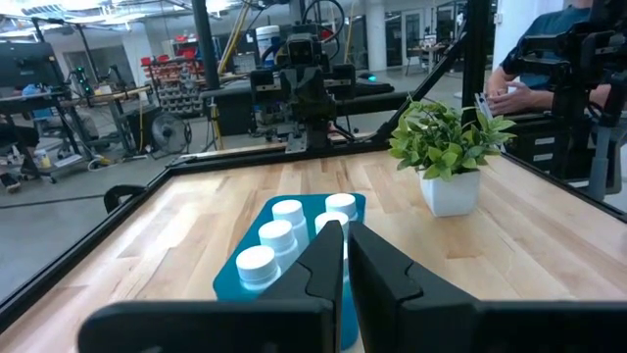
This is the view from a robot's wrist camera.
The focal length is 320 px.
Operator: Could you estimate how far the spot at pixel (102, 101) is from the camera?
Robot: 3.43 m.
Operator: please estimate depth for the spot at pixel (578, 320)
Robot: 0.03 m.
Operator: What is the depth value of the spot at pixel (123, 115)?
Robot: 3.50 m.
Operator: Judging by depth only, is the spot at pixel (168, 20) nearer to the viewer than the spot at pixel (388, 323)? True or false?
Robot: False.
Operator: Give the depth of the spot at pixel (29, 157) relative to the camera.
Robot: 3.34 m.
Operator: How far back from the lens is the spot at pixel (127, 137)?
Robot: 3.56 m.
